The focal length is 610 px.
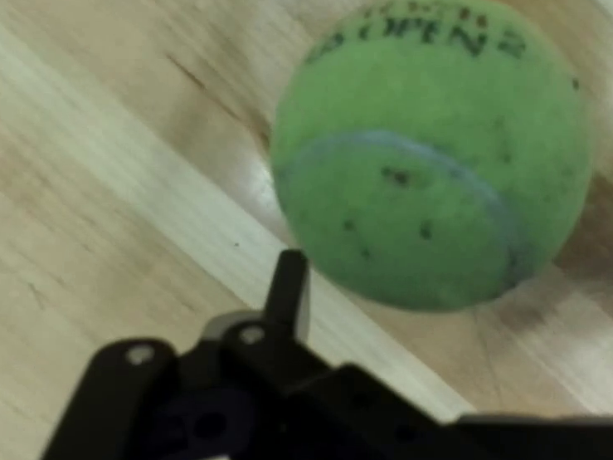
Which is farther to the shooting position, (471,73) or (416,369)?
(416,369)

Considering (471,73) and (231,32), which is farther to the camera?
(231,32)

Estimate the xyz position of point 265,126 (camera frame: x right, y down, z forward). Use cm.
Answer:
(-1.2, -3.0, 17.6)

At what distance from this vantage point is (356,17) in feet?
0.345

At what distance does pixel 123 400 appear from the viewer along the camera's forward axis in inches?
3.82

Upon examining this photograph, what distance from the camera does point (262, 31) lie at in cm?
16.3

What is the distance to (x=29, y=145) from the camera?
0.201m

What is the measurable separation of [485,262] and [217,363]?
0.051 meters

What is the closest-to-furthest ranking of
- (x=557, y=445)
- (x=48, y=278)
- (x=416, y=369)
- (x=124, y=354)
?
(x=557, y=445) < (x=124, y=354) < (x=416, y=369) < (x=48, y=278)

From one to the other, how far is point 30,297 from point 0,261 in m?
0.016

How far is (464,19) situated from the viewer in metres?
0.097

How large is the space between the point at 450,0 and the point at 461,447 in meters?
0.072

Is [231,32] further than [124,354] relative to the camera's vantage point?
Yes

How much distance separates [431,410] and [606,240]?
84 millimetres

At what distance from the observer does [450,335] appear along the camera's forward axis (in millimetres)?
191

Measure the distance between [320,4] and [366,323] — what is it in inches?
3.90

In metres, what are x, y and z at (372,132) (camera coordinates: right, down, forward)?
(0.010, -0.015, 0.094)

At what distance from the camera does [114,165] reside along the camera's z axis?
0.196 metres

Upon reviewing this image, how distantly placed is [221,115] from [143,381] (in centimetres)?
9.5

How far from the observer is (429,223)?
96 millimetres

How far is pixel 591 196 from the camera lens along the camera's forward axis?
0.516ft

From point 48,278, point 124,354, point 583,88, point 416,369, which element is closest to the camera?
point 124,354

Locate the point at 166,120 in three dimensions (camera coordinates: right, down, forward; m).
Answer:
(-0.041, -0.032, 0.184)
